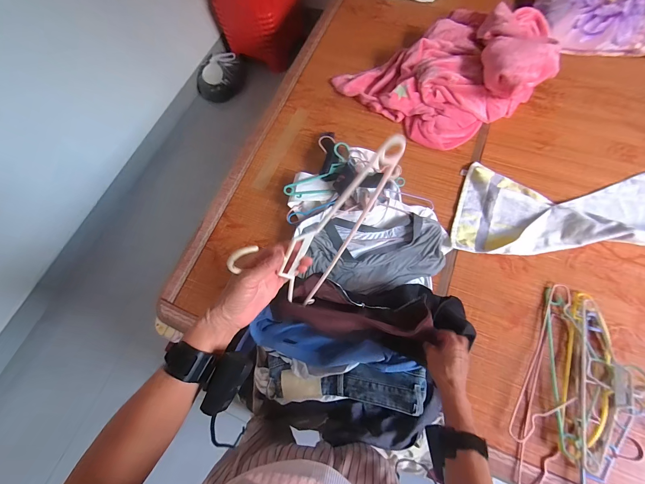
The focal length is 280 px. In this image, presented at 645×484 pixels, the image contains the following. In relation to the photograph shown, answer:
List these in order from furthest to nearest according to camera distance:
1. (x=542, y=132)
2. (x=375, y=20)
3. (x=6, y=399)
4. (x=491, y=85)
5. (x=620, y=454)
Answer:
1. (x=6, y=399)
2. (x=375, y=20)
3. (x=542, y=132)
4. (x=491, y=85)
5. (x=620, y=454)

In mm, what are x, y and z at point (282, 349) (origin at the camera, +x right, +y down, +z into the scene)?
(-91, 241, 627)

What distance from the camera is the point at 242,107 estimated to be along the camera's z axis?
1849 millimetres

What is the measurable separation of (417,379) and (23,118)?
164.4cm

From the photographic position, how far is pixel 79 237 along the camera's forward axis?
1440 mm

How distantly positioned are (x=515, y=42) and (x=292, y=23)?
138.0 cm

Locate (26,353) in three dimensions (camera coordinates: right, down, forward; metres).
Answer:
(-1.447, 0.546, 1.364)

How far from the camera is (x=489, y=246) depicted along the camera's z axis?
789mm

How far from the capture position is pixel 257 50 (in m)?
1.66

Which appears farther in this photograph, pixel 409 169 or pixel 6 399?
pixel 6 399

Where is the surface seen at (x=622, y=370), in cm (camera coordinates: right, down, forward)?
(67.5, 29.0, 62.9)

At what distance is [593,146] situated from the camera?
2.990ft

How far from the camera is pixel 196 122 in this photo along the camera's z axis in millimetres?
1775

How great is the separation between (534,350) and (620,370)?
159 millimetres

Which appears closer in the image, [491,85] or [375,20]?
[491,85]

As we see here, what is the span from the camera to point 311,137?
0.96 m

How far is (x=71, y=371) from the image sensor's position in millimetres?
1551

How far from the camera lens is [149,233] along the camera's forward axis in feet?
5.81

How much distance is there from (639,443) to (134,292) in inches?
87.64

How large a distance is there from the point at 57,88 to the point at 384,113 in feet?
4.38

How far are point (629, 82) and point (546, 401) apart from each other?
1.14 meters

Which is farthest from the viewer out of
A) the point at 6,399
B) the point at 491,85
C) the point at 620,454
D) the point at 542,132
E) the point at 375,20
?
the point at 6,399

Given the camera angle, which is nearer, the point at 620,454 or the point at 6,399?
the point at 620,454
